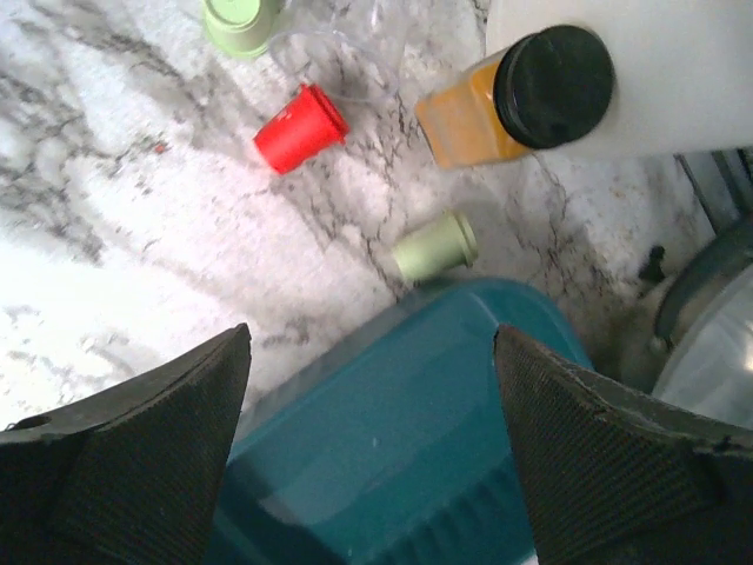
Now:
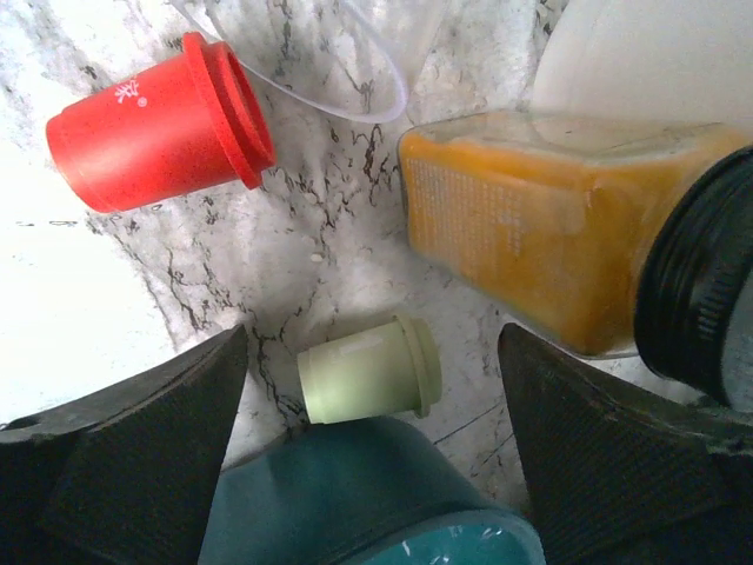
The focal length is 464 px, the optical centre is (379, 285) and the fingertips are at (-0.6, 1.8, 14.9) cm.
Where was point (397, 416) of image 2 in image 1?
[456, 270]
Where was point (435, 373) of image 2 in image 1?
[472, 240]
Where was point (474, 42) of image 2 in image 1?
[443, 43]
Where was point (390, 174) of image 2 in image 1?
[415, 129]
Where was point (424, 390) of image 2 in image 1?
[466, 251]
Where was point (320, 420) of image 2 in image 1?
[412, 283]
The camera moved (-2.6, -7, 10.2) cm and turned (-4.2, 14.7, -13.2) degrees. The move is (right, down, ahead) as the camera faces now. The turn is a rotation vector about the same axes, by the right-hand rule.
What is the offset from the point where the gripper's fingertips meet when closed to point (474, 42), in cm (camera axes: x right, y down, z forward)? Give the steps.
Match in image 1: (443, 43)
Lens distortion: small
Corrected for the turn = (443, 43) rotated by (4.2, -14.7, 13.2) degrees = (383, 11)
Shift in x = 383 - 474 = -91 px
Pixels from centre = 383 - 379 = 4 px
Depth = (focal length * move right - pixels from centre * move ahead) / shift = (464 * (-2.6) - 4 * 10.2) / (-91) = (-1206.4 - 40.8) / (-91) = -1247.2 / (-91) = 13.7 cm
Right of the camera = (x - centre x) * depth / focal length = (474 - 379) * 13.7 / 464 = 2.8 cm
Down from the camera = (y - centre y) * depth / focal length = (42 - 285) * 13.7 / 464 = -7.2 cm
Offset = (right, down, depth) - fingertips = (2.8, -7.2, 13.7) - (-0.6, 1.8, 14.9) = (3.4, -9.0, -1.2) cm
Would closing now pinch that exact spot? no
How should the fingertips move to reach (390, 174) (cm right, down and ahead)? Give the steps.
Match in image 1: (415, 129)
Lens distortion: small
Corrected for the turn = (415, 129) rotated by (4.2, -14.7, 13.2) degrees = (336, 89)
Shift in y = 89 - 174 = -85 px
Pixels from centre = 89 - 285 = -196 px
Depth = (focal length * move down - pixels from centre * move ahead) / shift = (464 * (-7) - (-196) * 10.2) / (-85) = (-3248 - (-1999.2)) / (-85) = -1248.8 / (-85) = 14.7 cm
Right of the camera = (x - centre x) * depth / focal length = (390 - 379) * 14.7 / 464 = 0.3 cm
Down from the camera = (y - centre y) * depth / focal length = (174 - 285) * 14.7 / 464 = -3.5 cm
Offset = (right, down, depth) - fingertips = (0.3, -3.5, 14.7) - (-0.6, 1.8, 14.9) = (0.9, -5.3, -0.2) cm
Would closing now pinch that exact spot? no
